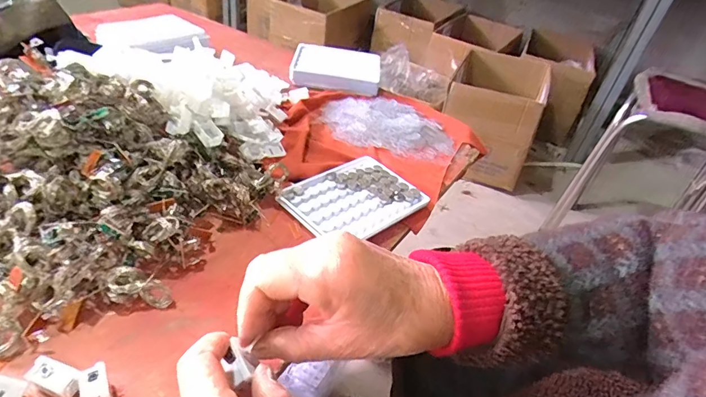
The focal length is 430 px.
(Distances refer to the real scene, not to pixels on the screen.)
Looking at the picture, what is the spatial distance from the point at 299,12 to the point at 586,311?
1747 millimetres

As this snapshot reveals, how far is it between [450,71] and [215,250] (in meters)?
1.43

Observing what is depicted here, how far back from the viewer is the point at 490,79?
1.75 metres

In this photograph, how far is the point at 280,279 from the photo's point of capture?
224 mm

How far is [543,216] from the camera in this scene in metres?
1.37

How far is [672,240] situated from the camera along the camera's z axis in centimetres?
29.2

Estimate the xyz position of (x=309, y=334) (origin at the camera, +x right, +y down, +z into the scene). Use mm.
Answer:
(-24, 77, 245)

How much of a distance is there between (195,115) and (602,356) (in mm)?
397

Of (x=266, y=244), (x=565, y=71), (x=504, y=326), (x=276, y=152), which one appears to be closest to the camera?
(x=504, y=326)

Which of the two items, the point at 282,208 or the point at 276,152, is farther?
the point at 276,152

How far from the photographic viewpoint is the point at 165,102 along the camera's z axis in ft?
1.38

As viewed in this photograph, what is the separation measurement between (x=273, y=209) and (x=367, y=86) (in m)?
0.30

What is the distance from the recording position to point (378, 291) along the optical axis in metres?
0.23

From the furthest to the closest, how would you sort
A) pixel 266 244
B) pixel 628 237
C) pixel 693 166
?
pixel 693 166, pixel 266 244, pixel 628 237

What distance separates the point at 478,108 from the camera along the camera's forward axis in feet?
4.42

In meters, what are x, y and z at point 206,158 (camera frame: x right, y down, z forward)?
(-0.144, -0.040, 0.429)

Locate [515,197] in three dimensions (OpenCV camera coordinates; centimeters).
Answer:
(52.3, -0.3, 139.5)

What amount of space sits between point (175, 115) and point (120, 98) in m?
0.05

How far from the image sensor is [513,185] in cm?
147.0

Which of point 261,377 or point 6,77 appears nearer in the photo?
point 261,377

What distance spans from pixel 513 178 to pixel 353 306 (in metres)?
1.34

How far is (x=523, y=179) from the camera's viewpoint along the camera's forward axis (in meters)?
1.51

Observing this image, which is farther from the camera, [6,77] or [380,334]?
[6,77]
